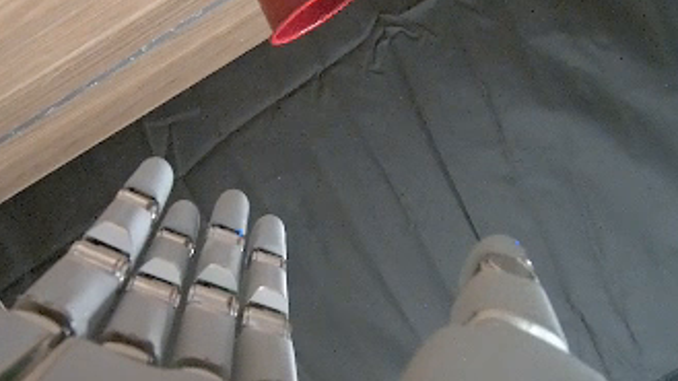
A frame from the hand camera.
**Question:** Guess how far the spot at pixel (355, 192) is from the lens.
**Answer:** 79.8 cm

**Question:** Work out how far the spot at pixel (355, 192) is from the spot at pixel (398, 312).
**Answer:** 21.2 cm

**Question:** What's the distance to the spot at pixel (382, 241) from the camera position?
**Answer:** 81.1 cm

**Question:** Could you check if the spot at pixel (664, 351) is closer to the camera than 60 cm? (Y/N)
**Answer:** N

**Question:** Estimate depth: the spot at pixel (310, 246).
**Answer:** 78.5 cm

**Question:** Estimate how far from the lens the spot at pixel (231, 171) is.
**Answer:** 75.3 cm

